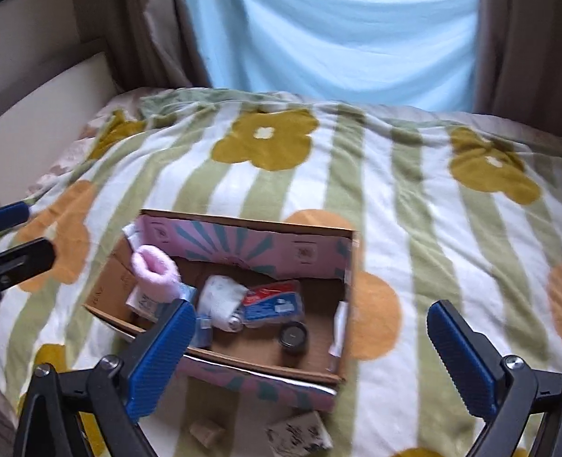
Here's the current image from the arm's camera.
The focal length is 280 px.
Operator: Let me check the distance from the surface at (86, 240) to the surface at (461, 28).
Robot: 123.5 cm.
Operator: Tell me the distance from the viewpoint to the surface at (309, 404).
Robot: 26.3 cm.
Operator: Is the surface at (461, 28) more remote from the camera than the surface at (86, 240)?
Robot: Yes.
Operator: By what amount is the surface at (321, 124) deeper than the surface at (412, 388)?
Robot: 40.3 cm.
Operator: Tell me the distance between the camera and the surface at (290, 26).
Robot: 82.0 cm.
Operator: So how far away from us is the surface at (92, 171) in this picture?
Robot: 54.4 cm.
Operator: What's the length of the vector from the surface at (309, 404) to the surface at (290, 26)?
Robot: 108.8 cm.
